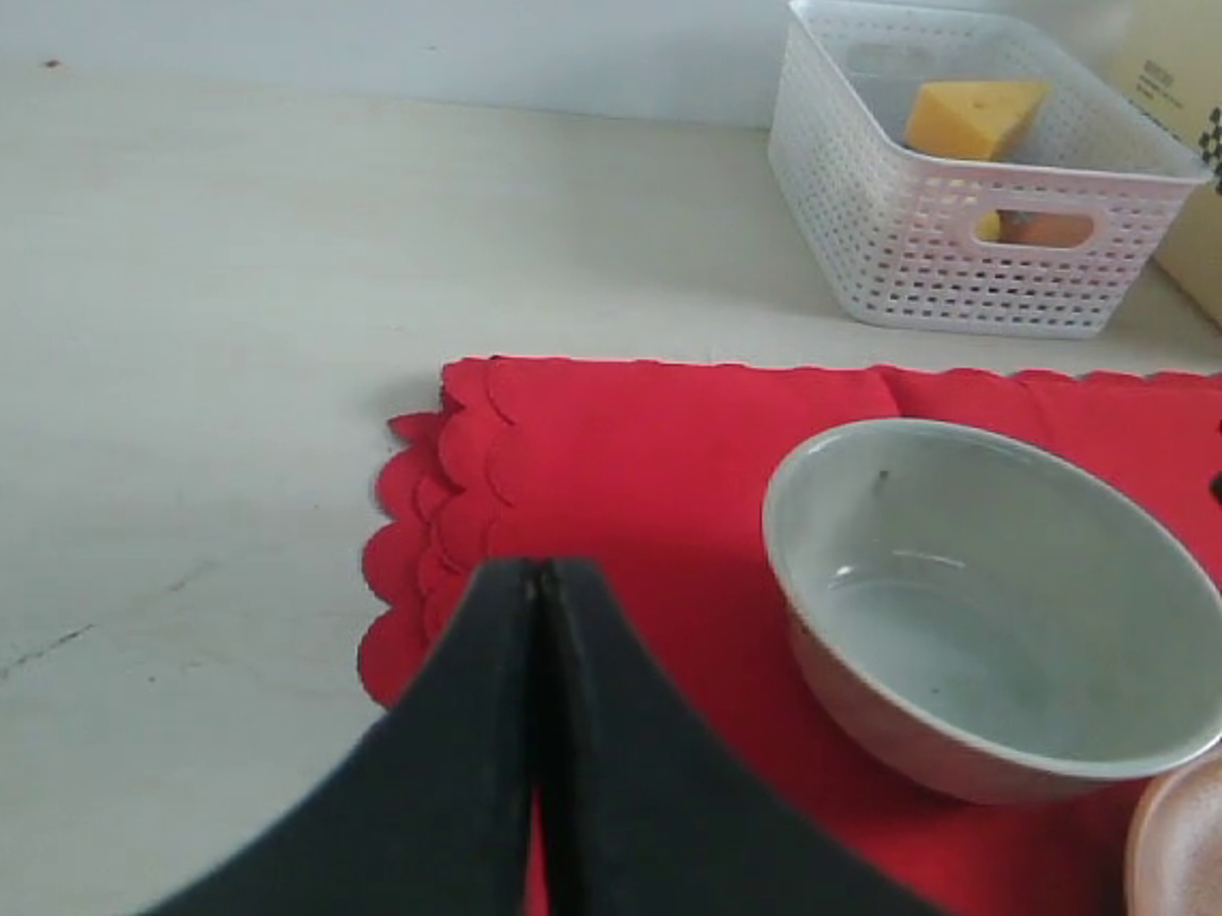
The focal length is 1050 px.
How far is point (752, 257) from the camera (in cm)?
54.3
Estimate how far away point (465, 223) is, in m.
0.541
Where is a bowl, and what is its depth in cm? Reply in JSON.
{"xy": [987, 606], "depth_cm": 35.0}
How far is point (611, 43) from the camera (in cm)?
64.4
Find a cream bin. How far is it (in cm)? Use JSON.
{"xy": [1190, 82], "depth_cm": 54.2}
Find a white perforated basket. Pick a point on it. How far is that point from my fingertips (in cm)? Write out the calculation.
Where the fingertips would meet: at (547, 635), depth ≈ 12.0 cm
White perforated basket: at (966, 210), depth ≈ 45.7 cm
Ahead = object depth − fingertip depth = 45.7 − 12.0 = 33.7 cm
Right of the fingertips ≈ 18.5 cm
Down from the fingertips ≈ -9.4 cm
Distance = √(ahead² + right² + down²) = √(33.7² + 18.5² + (-9.4)²) = 39.6 cm
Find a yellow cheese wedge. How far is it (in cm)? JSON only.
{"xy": [976, 114], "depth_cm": 51.5}
